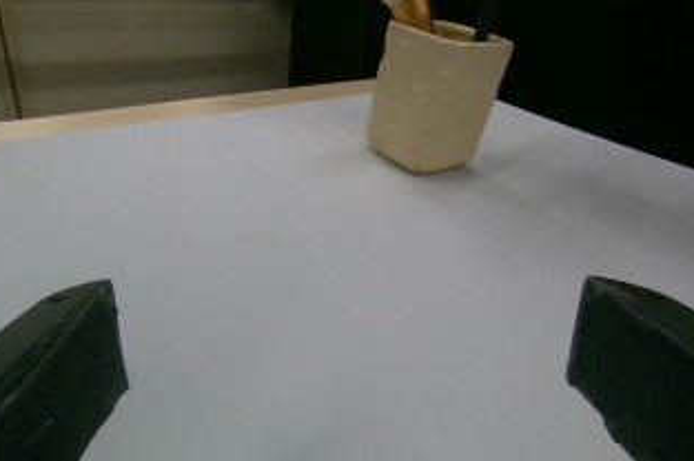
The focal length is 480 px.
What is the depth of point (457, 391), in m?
0.221
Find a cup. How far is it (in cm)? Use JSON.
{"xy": [442, 72], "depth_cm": 36.0}
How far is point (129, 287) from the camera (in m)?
0.249
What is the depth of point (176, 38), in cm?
149.5
